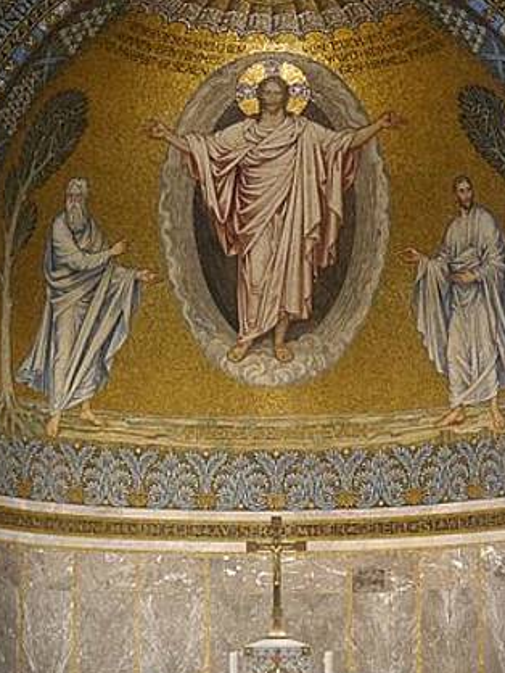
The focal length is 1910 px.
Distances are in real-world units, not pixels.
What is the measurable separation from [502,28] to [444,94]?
1.31m

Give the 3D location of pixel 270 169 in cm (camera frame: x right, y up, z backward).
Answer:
(21, 185, -2130)

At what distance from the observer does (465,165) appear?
67.9ft

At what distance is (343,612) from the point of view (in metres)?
20.6

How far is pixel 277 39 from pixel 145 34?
57.5 inches

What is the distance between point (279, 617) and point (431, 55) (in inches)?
243

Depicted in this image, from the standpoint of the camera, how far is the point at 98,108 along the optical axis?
20.7 meters

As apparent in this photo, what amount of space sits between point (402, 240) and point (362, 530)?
10.5ft

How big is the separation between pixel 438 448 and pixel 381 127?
3.55 m

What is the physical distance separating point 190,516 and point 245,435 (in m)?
1.10

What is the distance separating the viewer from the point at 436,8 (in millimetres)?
19954

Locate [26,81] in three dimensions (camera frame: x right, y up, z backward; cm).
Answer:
(-234, 264, -1989)

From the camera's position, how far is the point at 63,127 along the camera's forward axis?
2053 centimetres

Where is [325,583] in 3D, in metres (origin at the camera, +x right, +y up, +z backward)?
(0.80, -2.69, -20.76)

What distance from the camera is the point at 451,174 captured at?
20.8 metres

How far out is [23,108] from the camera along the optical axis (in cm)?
2001

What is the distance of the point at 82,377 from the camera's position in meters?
20.7

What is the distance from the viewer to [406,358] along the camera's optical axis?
21005mm
